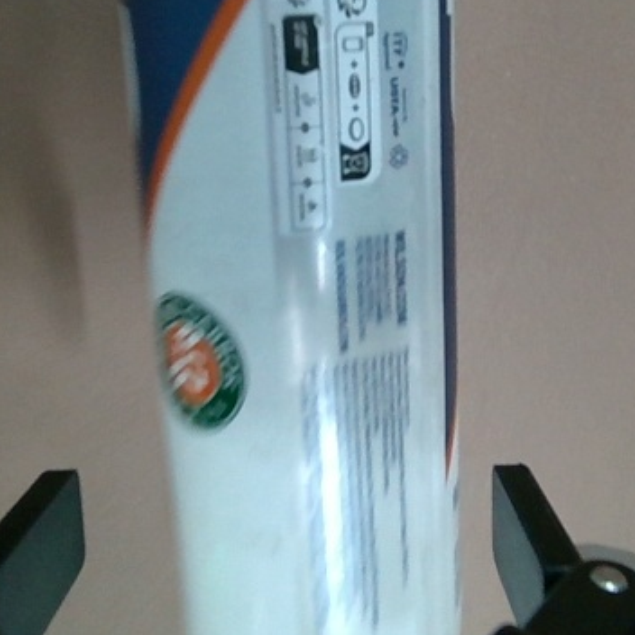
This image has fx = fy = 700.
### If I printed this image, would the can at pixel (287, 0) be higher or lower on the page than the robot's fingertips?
Higher

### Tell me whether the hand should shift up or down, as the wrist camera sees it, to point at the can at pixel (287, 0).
Up

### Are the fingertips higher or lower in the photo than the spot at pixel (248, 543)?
Higher

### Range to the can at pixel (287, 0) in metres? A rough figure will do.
0.12 m

